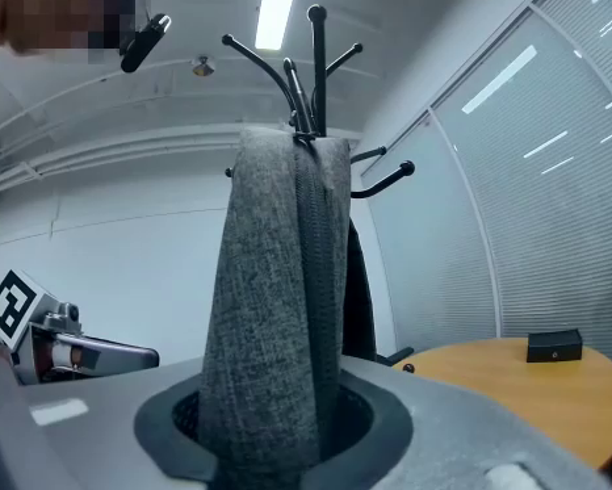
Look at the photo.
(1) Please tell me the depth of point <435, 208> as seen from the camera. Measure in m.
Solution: 1.4m
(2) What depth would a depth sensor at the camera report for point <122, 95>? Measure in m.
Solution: 1.2m
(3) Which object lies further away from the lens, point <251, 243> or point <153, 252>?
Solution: Point <153, 252>
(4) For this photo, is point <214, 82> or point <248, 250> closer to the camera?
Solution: Point <248, 250>
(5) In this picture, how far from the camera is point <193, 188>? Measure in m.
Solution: 1.8m
